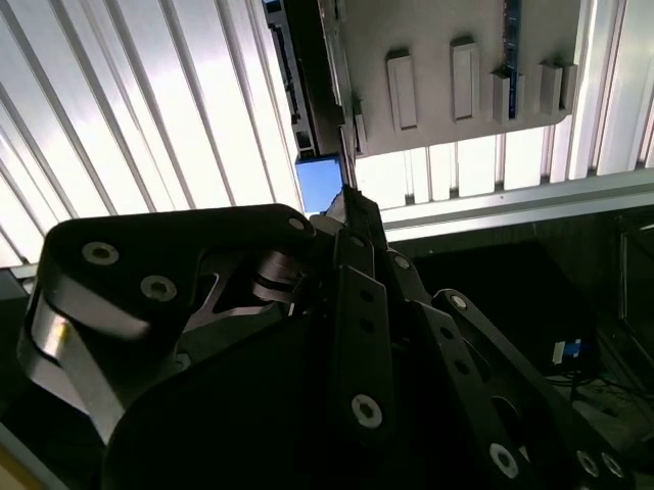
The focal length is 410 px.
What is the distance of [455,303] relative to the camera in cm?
11.2

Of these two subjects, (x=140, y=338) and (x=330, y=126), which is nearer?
(x=140, y=338)

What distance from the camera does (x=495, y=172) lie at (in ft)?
1.149

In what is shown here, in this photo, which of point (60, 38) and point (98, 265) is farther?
point (60, 38)

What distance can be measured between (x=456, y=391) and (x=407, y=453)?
0.047 ft

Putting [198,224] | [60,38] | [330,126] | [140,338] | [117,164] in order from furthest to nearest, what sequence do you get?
[117,164]
[60,38]
[330,126]
[198,224]
[140,338]

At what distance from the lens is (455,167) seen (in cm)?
34.9

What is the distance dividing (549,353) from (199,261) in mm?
1190

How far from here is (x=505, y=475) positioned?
2.46 inches

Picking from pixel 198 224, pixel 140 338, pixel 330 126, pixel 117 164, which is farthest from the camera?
pixel 117 164

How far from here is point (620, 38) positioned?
291 mm

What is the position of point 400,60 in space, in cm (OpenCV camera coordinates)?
(5.3, -13.1, 28.9)

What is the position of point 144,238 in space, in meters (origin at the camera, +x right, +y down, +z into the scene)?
(-0.037, -0.001, 0.083)

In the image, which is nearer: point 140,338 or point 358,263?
point 140,338

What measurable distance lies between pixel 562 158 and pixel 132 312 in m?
0.369

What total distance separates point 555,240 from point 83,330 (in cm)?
141.5

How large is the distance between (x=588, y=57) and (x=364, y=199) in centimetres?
26.3

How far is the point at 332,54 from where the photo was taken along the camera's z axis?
6.56 inches

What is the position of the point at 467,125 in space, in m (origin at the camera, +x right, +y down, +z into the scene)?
(0.113, -0.094, 0.320)

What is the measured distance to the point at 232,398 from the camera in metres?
0.065

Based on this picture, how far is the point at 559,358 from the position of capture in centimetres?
107.2

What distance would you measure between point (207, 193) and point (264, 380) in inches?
12.68

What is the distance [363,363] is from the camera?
0.240 feet
